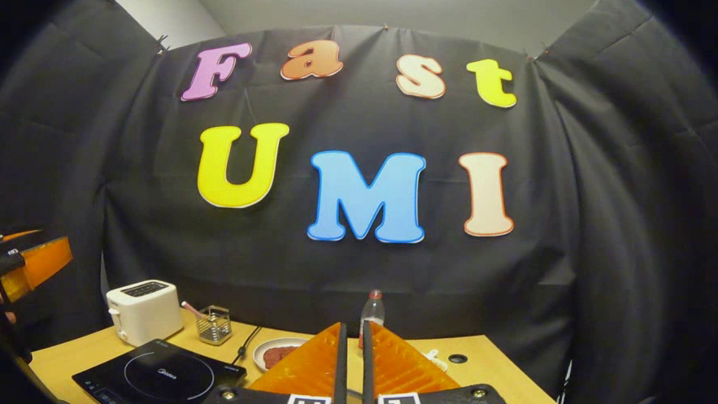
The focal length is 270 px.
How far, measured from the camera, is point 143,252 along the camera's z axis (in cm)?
72.0

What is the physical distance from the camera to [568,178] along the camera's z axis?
26.05 inches

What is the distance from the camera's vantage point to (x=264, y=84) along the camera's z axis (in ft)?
2.78

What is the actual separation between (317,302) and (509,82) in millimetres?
1177

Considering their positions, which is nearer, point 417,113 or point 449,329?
point 449,329

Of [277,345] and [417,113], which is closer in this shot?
[277,345]

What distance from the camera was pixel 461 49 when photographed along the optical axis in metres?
0.89

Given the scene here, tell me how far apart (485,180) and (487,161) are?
0.08 metres

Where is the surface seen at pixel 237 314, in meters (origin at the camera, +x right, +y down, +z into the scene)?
(-0.399, 0.415, 0.713)

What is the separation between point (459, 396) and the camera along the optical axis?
51 millimetres

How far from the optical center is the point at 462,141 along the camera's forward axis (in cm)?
79.6

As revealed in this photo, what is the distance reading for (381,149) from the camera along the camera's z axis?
0.80 meters

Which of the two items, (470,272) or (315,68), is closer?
(470,272)

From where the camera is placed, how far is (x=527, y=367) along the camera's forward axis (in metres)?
0.55

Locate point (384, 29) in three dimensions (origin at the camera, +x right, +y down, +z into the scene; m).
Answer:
(0.117, -0.865, 0.910)

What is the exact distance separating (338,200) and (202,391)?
0.66 metres

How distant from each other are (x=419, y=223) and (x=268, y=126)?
0.61m

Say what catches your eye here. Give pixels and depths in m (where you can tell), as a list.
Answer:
- bottle [371,311]: 0.594 m
- white toaster [144,310]: 0.426 m
- plate [258,357]: 0.488 m
- induction cooktop [158,387]
- small wire basket [214,325]
- table [505,390]: 0.347 m
